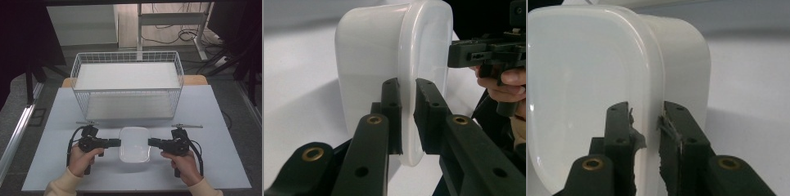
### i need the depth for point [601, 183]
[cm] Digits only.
5.9

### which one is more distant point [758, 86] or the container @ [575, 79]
point [758, 86]

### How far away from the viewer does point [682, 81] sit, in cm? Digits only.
13.3

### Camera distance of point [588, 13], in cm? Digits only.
11.3

